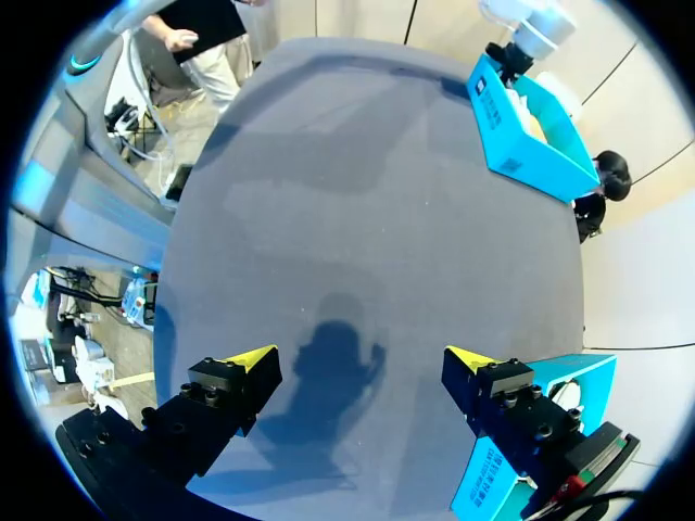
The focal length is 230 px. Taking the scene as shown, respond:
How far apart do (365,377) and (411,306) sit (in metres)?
0.130

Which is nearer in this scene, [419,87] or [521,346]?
[521,346]

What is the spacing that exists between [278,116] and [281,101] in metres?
0.061

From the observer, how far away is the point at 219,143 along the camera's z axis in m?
0.380

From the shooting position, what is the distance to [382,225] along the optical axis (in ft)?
1.209

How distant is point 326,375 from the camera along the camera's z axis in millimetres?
316

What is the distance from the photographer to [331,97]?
425 millimetres

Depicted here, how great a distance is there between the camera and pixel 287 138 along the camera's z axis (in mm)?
391

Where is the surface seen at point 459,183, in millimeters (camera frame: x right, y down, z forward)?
(192, -163, 400)

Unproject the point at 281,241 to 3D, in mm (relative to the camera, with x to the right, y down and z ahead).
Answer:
(-129, -41, 350)

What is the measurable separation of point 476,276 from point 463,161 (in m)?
0.246

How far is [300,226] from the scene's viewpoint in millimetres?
357

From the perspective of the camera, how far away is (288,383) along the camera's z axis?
1.008 feet

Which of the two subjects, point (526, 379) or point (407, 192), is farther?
point (407, 192)

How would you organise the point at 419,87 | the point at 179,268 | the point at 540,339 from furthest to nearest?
the point at 419,87, the point at 540,339, the point at 179,268

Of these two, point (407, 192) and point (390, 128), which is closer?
point (407, 192)

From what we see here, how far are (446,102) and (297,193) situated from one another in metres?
0.460

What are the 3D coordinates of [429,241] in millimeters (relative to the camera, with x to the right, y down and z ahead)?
(113, -43, 370)

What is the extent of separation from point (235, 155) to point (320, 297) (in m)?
0.341

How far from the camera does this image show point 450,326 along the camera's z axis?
345 millimetres

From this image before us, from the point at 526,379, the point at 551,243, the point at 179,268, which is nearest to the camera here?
the point at 526,379

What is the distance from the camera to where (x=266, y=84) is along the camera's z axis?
42.8cm

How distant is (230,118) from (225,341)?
0.494 meters
